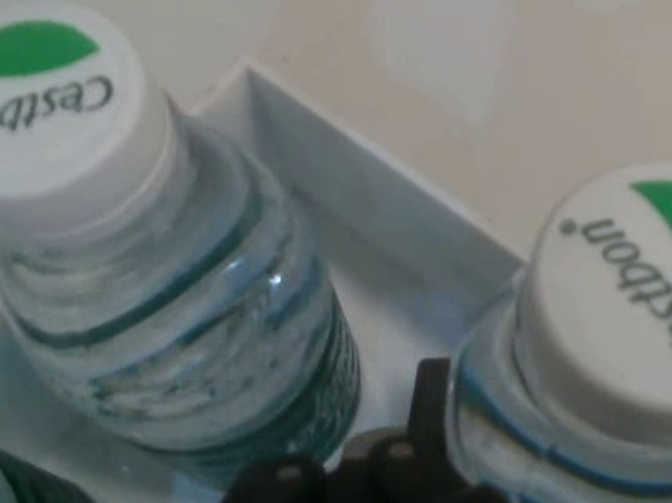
> Find the distance between the spot at (346,265) and the spot at (268,396). I need it in cm. Tell me briefly.
Roughly 12.8 centimeters.
> Find the distance between the spot at (245,253) and the spot at (431,200). I need it in cm. Tell me briefly.
Roughly 10.6 centimeters.
> Find the distance between the spot at (259,11) and the spot at (401,306). I need it in cm. Tell me briefly.
Roughly 13.9 centimeters.
